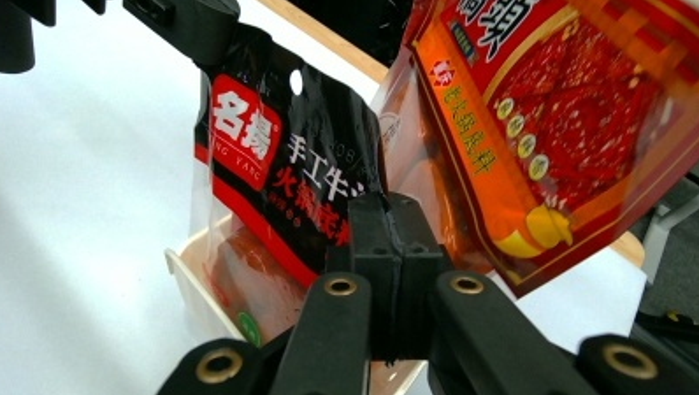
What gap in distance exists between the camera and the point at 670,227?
1.47 meters

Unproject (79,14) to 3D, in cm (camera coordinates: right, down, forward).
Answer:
(-31.2, -21.2, 43.8)

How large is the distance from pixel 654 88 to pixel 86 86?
434mm

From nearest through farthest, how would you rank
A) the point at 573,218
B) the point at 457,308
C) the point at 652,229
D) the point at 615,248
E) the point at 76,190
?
the point at 457,308, the point at 573,218, the point at 76,190, the point at 615,248, the point at 652,229

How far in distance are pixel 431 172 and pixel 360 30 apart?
168.9cm

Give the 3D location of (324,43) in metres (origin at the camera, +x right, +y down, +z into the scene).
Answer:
(-0.036, -0.220, 0.541)

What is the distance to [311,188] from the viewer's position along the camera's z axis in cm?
12.7

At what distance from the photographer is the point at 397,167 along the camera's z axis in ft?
0.69

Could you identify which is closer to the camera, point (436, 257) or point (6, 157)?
point (436, 257)

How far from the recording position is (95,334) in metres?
0.23

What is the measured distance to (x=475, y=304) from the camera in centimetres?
6.5

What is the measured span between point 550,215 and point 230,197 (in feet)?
0.40

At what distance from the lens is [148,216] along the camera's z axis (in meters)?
0.29

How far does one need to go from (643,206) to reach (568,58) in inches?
2.37

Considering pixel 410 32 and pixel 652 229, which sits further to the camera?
pixel 652 229

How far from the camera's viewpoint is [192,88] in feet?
1.31

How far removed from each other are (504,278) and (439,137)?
0.247ft

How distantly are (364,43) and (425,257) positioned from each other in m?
1.79

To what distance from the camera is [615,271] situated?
1.236 feet

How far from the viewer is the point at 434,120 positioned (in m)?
0.19

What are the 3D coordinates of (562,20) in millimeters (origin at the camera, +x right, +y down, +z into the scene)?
(78, -65, 138)

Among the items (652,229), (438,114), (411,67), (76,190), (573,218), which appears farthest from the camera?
(652,229)

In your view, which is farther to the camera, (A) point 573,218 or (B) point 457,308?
(A) point 573,218
